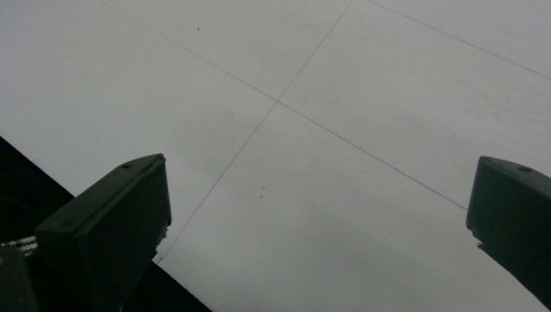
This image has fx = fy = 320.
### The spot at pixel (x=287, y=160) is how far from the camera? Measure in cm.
about 17.2 centimeters

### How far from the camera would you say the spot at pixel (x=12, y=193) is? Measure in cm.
about 18.9 centimeters

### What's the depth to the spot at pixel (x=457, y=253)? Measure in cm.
about 14.7 centimeters

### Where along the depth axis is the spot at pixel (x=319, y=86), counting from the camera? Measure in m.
about 0.184 meters

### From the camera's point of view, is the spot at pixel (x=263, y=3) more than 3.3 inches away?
yep

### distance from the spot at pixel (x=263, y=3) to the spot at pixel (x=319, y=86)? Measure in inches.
about 2.9 inches

